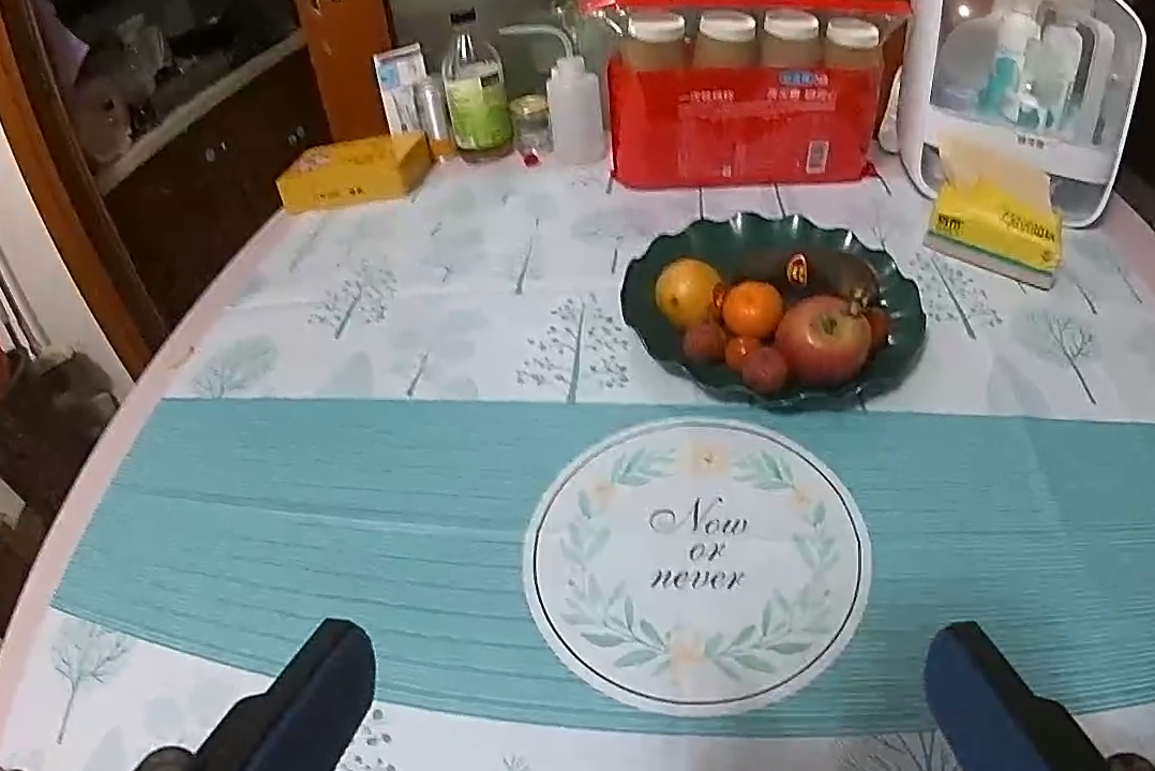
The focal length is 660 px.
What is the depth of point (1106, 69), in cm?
48.3
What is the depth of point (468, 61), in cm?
67.4
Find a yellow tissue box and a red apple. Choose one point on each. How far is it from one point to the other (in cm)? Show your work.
Yellow tissue box: pixel (387, 166), depth: about 68.3 cm
Red apple: pixel (821, 336), depth: about 41.8 cm
Difference in the image plane: about 48.5 cm
Depth difference = 68.3 - 41.8 = 26.5 cm
Distance = sqrt(difference in the image plane^2 + depth difference^2) = sqrt(48.5^2 + 26.5^2) = 55.3 cm
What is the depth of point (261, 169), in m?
1.568
